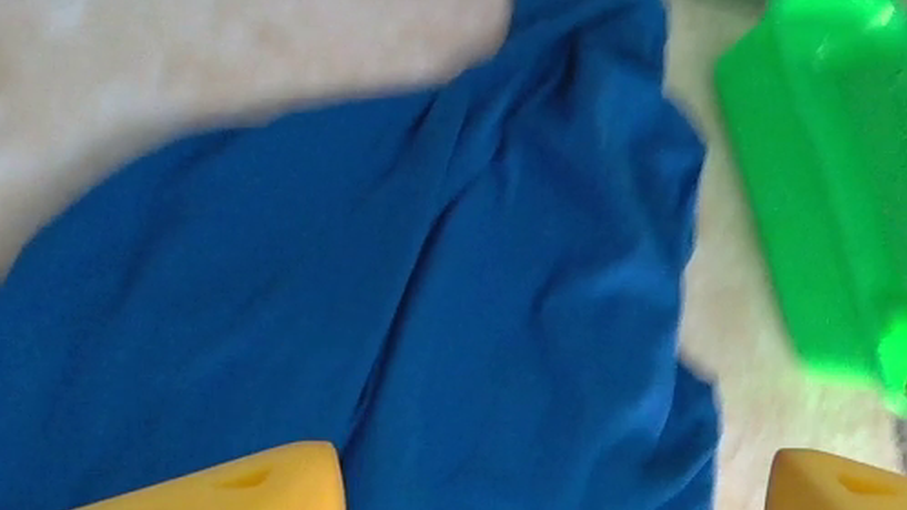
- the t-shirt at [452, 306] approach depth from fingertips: 291 millimetres
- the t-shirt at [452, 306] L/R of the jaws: left
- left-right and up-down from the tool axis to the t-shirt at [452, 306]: left 60 millimetres / down 161 millimetres
